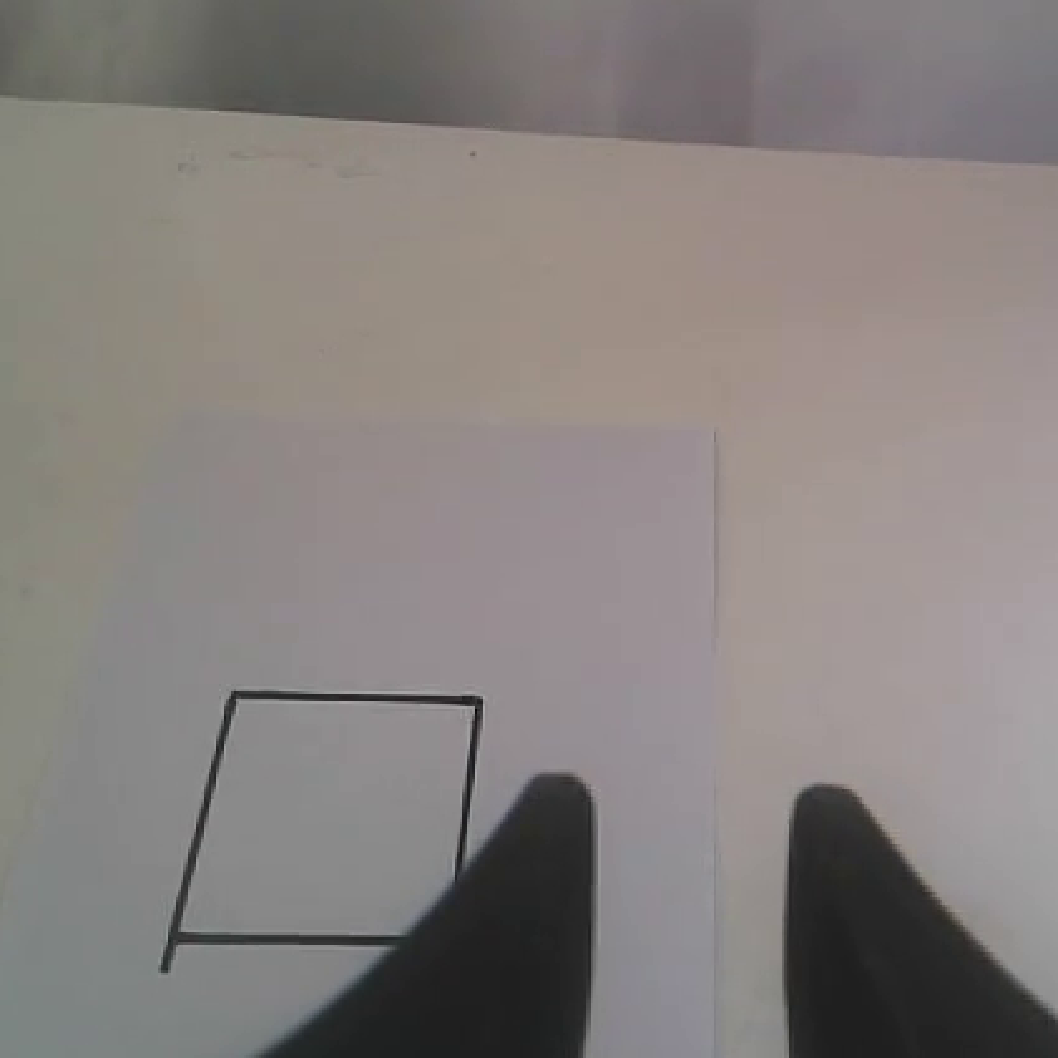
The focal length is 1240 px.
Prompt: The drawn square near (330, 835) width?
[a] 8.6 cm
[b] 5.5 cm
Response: a

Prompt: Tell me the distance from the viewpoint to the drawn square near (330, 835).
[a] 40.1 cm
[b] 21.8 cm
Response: a

